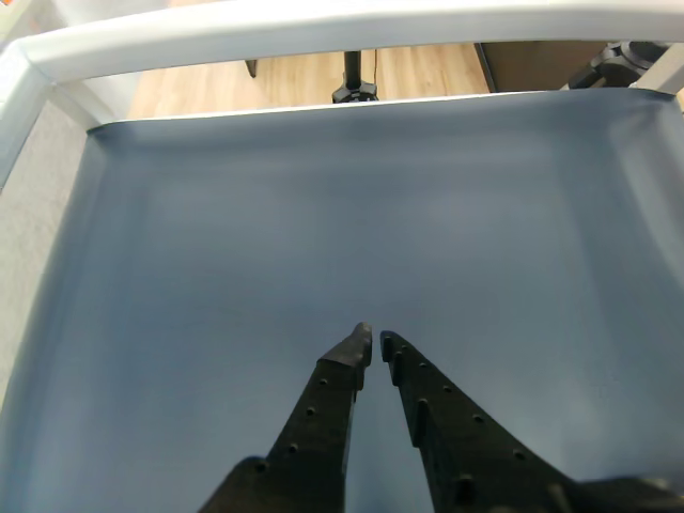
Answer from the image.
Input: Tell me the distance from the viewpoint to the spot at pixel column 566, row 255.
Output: It's 15.7 centimetres away.
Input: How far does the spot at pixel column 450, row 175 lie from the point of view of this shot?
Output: Approximately 17.6 centimetres.
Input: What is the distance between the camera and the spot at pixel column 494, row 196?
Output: Roughly 17.0 centimetres from the viewpoint.
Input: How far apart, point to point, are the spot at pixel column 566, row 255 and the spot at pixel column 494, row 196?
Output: Around 5.4 centimetres, point to point.
